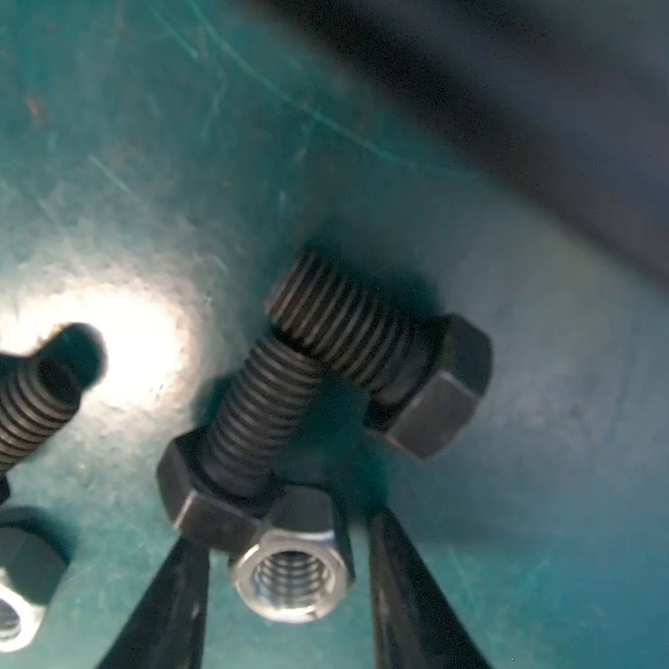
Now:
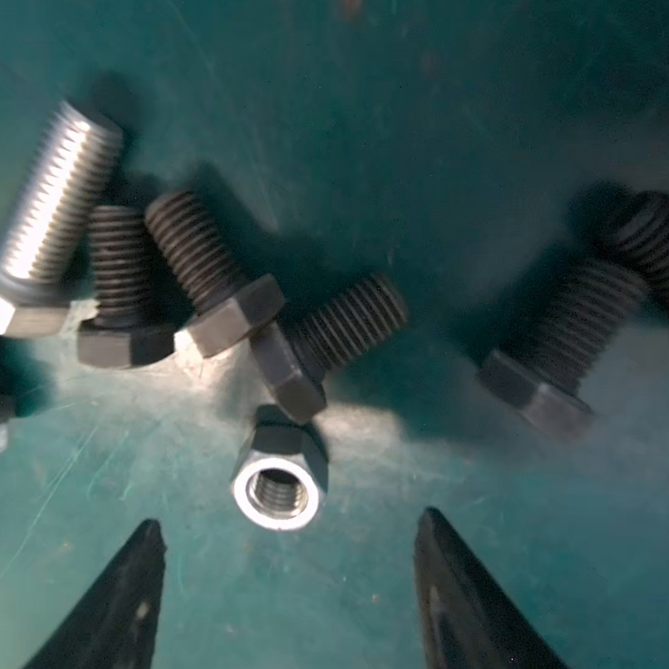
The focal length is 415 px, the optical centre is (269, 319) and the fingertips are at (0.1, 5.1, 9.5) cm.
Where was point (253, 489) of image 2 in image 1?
out of view
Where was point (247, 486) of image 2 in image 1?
out of view
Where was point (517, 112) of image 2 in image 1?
[153, 162]
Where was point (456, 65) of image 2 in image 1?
[68, 109]
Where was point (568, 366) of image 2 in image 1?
[237, 463]
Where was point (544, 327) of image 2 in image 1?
[220, 417]
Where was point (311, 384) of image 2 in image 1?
out of view
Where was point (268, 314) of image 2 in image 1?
out of view
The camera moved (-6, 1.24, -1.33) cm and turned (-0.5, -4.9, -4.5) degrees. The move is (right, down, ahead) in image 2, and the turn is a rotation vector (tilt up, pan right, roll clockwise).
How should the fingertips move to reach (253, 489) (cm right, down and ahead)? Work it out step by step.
Same point in image 1: out of view, so can't triangulate
Estimated depth ~ 11.1 cm
Right of the camera ~ -0.4 cm
Down from the camera ~ 4.2 cm
Offset = (right, down, depth) - fingertips = (-0.4, 4.2, 11.1) - (0.1, 5.1, 9.5) = (-0.5, -0.9, 1.6) cm
Would the fingertips close on that exact spot? no
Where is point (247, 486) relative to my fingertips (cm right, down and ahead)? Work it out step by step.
Same point in image 1: out of view, so can't triangulate
Estimated depth ~ 11.0 cm
Right of the camera ~ -0.6 cm
Down from the camera ~ 4.1 cm
Offset = (right, down, depth) - fingertips = (-0.6, 4.1, 11.0) - (0.1, 5.1, 9.5) = (-0.7, -1.0, 1.5) cm
Would the fingertips close on that exact spot? no
